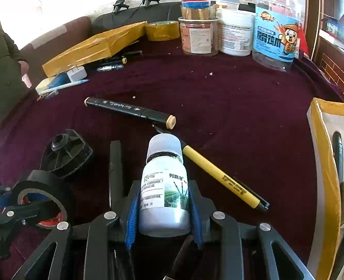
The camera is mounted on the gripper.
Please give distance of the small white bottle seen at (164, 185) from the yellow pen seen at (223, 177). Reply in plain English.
Around 5.6 cm.
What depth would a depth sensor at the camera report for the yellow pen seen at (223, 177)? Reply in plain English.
I'd say 12.5 cm.
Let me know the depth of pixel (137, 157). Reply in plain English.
The camera is 15.4 cm from pixel (137, 157).
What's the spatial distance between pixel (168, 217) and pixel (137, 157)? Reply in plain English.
About 8.4 cm, straight-line.
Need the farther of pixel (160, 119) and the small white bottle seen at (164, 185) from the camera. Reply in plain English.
It would be pixel (160, 119).
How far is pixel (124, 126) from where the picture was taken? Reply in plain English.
Its depth is about 18.3 cm.
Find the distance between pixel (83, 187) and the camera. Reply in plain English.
The depth is 13.5 cm.
